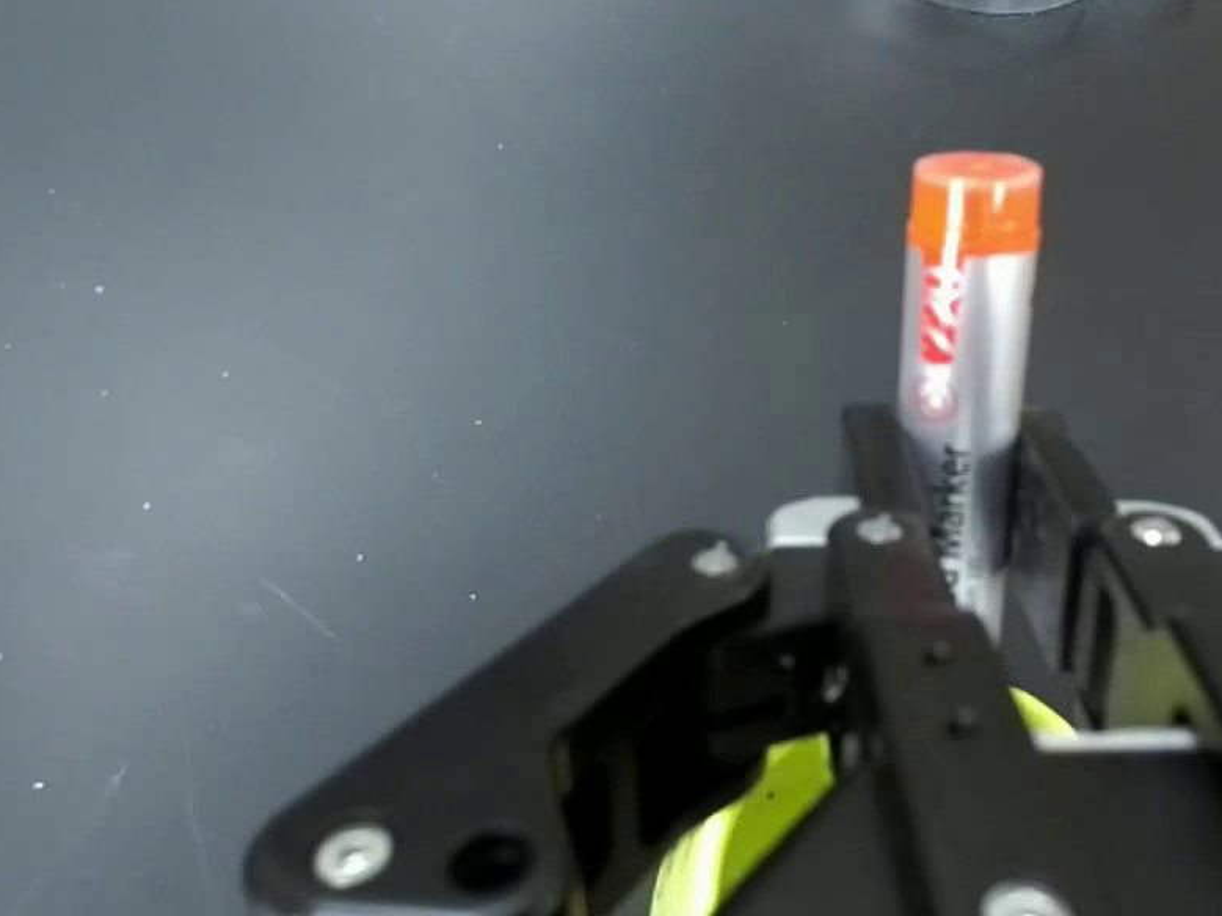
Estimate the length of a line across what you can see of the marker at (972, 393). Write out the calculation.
Real size: about 1.7 cm
Edges: (898, 387), (1023, 398)
Size in pixels = sqrt((1023 - 898)^2 + (398 - 387)^2) = 125 px
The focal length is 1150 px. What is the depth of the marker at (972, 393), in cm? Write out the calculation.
Depth = focal length * real size / size in pixels = 1150 * 1.7 / 125 = 15.6 cm
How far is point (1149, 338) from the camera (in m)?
0.383
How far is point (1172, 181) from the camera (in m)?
0.418
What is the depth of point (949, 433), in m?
0.160
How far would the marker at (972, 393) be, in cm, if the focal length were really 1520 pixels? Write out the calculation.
Depth = focal length * real size / size in pixels = 1520 * 1.7 / 125 = 20.7 cm
